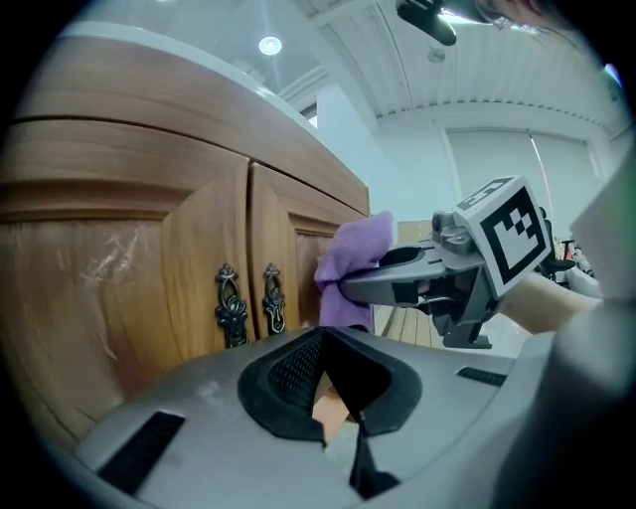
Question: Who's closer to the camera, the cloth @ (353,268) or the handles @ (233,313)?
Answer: handles

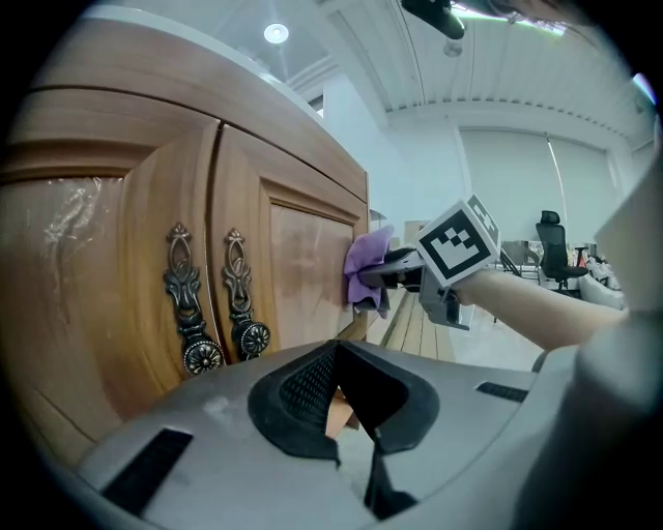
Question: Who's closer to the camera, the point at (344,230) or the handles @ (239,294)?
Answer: handles @ (239,294)

